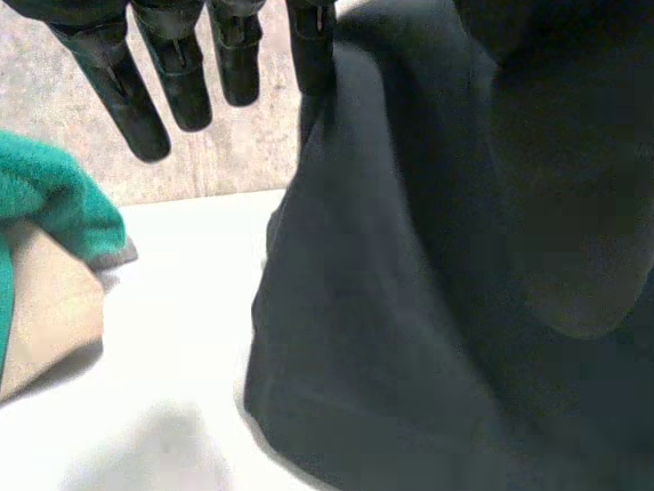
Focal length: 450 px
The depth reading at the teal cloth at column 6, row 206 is 23.8 centimeters.
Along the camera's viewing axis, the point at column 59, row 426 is 22.5 centimeters out.
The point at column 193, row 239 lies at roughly 50.5 centimeters from the camera.
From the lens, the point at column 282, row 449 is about 20.7 centimeters away.
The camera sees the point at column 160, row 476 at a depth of 19.7 centimeters.
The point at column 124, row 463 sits 20.4 centimeters from the camera.
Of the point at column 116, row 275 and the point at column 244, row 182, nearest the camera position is the point at column 116, row 275.
